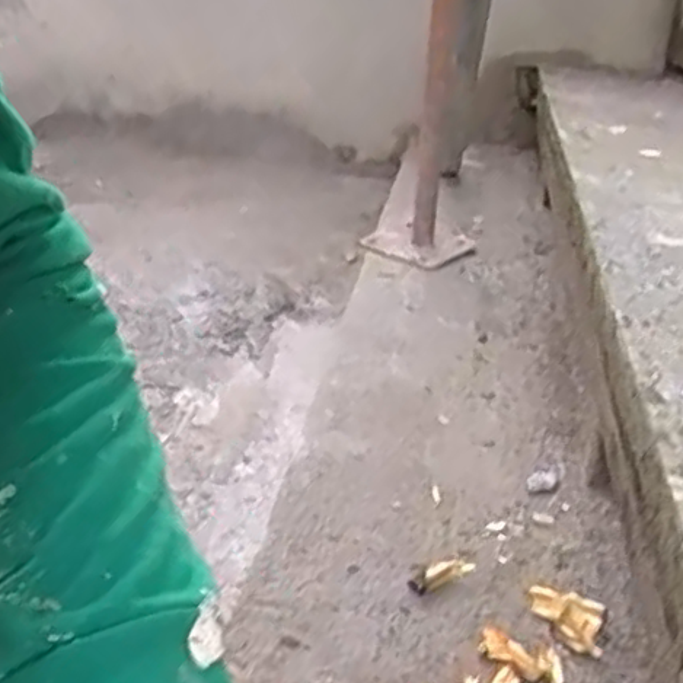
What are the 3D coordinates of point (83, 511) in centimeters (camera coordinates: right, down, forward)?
(-7.8, 5.1, 27.2)

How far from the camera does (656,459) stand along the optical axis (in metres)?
0.467

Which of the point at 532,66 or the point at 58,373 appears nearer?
the point at 58,373

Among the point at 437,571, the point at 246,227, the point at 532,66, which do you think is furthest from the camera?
the point at 532,66

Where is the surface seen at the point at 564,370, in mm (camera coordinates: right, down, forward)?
(224, 30, 902)

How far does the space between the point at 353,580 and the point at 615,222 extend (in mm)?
475

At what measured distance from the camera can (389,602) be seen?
0.560 metres

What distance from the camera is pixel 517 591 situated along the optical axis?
57.6 centimetres

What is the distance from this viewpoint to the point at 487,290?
3.445 feet

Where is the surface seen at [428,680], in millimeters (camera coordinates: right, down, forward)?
(50, 194, 504)

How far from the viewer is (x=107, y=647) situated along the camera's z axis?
0.817 ft

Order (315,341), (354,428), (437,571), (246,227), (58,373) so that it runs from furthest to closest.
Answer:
(246,227)
(315,341)
(354,428)
(437,571)
(58,373)

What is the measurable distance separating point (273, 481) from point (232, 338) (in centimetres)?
30.5

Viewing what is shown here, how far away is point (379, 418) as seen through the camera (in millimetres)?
794

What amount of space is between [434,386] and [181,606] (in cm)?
59.6

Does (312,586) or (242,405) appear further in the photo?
(242,405)

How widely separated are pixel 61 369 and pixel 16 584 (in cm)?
7.2

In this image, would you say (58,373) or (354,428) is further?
(354,428)

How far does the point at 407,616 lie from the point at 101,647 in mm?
333

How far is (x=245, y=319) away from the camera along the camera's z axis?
113.7 cm

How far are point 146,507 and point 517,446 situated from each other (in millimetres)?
511

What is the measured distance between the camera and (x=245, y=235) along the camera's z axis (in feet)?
4.883

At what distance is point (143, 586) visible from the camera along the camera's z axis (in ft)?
0.874
